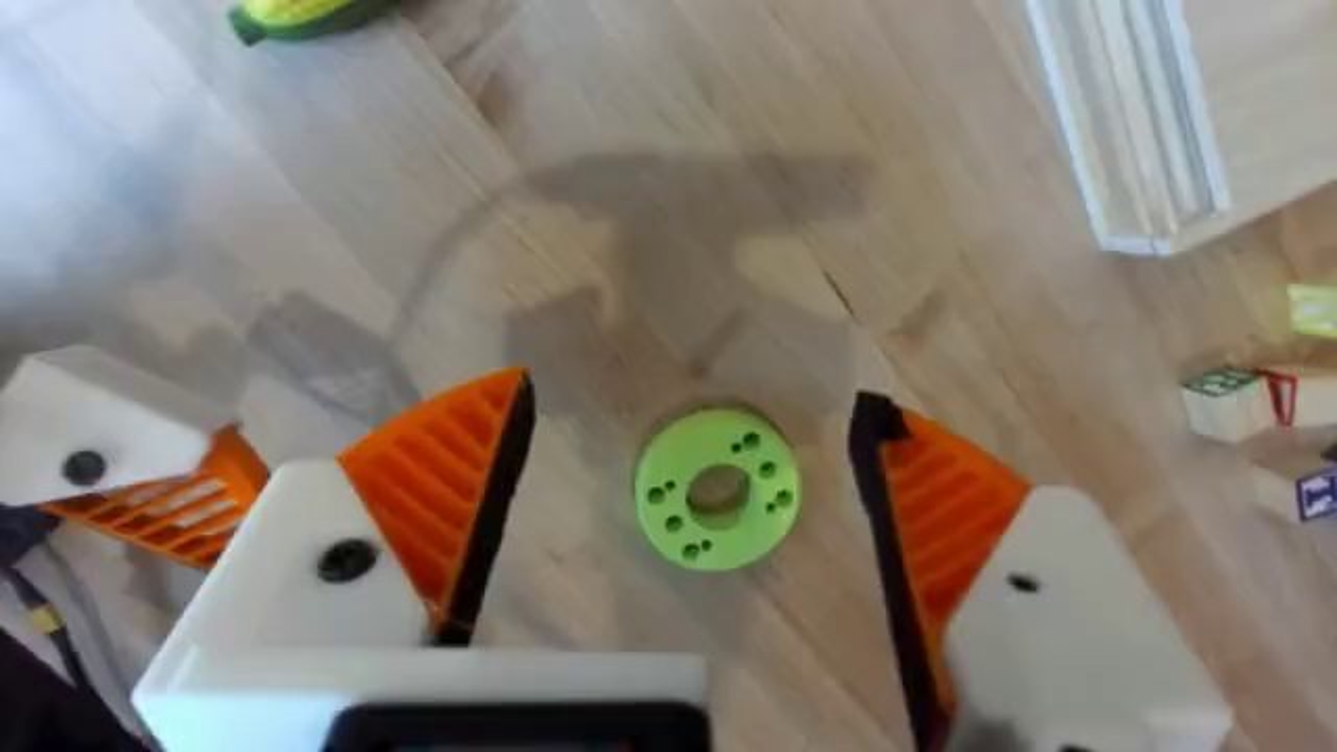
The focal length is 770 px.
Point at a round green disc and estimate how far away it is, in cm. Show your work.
Position in the image: (713, 539)
Opposite edges: (635, 500), (798, 479)
Span in pixels = √((798 − 635)² + (500 − 479)²) = 164 px
Physical span ≈ 8.7 cm
Distance from the camera = focal length × physical span / span in pixels = 770 × 8.7 / 164 = 40.8 cm
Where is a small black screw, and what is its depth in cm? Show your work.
Position in the image: (345, 562)
Opposite edges: (320, 560), (374, 560)
Span in pixels = 374 − 320 = 54 px
Physical span ≈ 1.1 cm
Distance from the camera = focal length × physical span / span in pixels = 770 × 1.1 / 54 = 15.7 cm
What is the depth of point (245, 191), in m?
0.364
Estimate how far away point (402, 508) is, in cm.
17.5
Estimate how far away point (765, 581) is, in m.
0.438
